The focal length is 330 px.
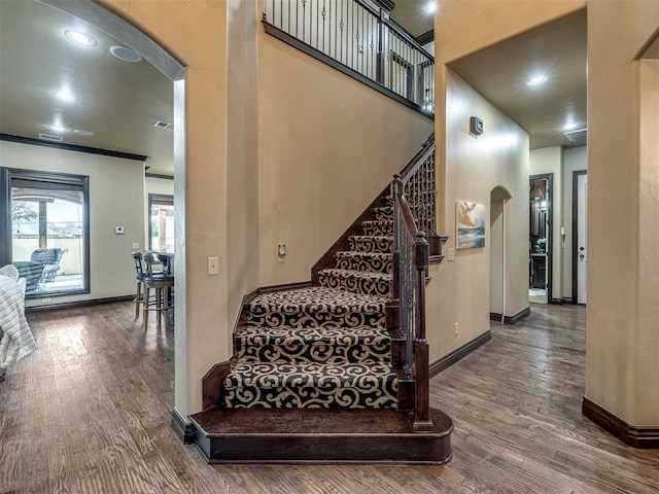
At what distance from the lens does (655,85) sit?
7.22 ft

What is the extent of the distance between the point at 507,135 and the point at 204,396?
498cm

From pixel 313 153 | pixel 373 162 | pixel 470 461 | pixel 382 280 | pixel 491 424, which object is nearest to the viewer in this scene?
pixel 470 461

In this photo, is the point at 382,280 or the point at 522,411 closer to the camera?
the point at 522,411

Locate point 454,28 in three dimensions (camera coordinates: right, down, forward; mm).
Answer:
(1257, -2198, 3350)

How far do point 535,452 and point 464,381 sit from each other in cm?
107

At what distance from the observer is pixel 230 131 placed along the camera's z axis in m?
2.51

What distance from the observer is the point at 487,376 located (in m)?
3.33

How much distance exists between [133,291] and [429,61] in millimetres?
7715

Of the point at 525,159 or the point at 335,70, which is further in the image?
the point at 525,159

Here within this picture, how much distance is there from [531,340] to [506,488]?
307 centimetres

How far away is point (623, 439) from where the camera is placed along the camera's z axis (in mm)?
2250

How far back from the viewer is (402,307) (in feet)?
9.30

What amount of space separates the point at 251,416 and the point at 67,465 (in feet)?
3.68

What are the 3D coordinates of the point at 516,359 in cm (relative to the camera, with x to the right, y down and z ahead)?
(210, 127, 375)

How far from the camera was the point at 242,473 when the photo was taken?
200 cm

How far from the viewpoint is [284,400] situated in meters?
2.42

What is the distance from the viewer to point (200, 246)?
2.29 metres

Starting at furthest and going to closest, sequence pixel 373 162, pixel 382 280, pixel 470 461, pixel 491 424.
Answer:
pixel 373 162
pixel 382 280
pixel 491 424
pixel 470 461

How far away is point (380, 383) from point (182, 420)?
4.65 feet

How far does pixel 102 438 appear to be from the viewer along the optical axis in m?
2.33

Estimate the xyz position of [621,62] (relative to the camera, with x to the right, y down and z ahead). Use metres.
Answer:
(2.01, -1.27, 2.30)

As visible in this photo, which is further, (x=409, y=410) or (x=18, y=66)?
(x=18, y=66)
